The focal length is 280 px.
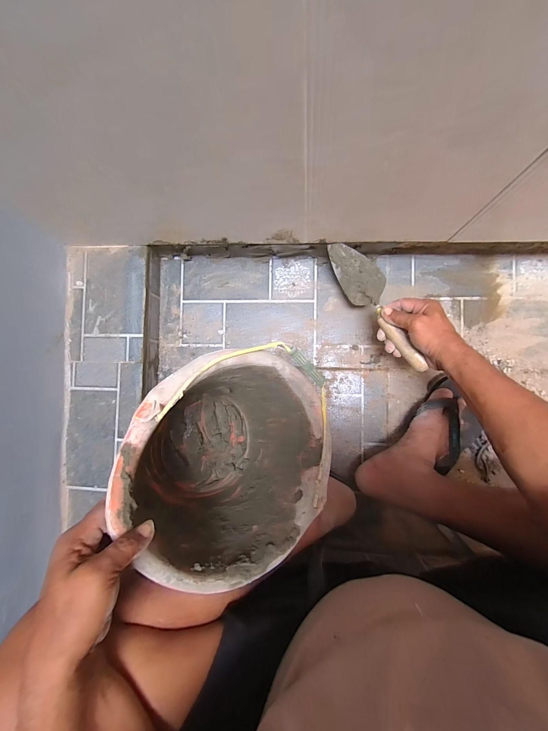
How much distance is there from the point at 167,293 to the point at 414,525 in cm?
73.3

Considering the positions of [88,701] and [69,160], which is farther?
[69,160]

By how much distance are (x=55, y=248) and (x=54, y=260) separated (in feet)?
0.077

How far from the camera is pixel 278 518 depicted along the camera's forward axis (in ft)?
1.341

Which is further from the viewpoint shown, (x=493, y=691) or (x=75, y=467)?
(x=75, y=467)

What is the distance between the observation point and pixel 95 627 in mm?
234

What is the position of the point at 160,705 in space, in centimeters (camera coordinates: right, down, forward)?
(-11.3, 33.8, 27.9)

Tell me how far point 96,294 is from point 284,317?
39.9 centimetres

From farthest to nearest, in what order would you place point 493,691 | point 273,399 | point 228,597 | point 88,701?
point 273,399
point 228,597
point 88,701
point 493,691

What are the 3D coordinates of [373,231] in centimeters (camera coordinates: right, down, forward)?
(17.5, -23.7, 49.5)

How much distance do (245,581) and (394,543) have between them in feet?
1.205

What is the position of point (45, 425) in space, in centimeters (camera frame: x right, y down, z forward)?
(-47.6, 12.5, 58.3)

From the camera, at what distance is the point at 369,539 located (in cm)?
58.1

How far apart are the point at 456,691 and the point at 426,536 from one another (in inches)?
18.01

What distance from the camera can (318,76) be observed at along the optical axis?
0.233 m

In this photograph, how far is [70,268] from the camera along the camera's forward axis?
1.970ft

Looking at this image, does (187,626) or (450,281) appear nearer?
(187,626)

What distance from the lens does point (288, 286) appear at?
614 mm

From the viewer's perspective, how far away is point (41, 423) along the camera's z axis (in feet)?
1.892

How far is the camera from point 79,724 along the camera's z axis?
0.223m

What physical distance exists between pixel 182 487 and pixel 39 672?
0.282 meters

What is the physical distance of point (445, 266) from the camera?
0.587 m

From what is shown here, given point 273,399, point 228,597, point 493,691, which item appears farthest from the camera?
point 273,399
